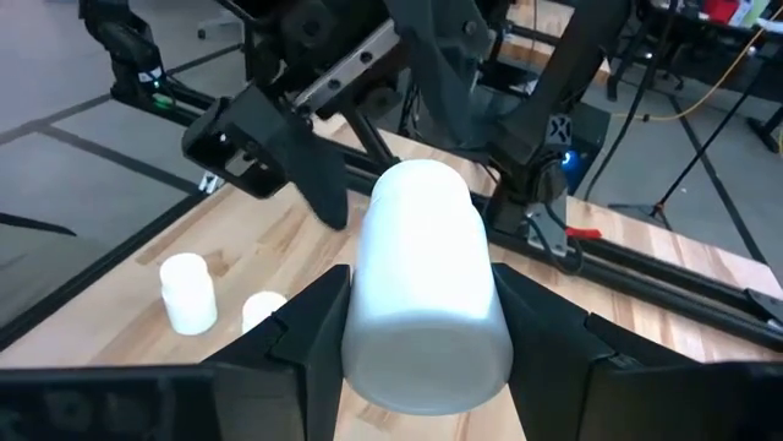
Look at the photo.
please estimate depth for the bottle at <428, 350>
8.1 centimeters.
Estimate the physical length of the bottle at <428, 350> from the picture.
7.3 centimeters.
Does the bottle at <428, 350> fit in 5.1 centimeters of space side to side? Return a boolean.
True
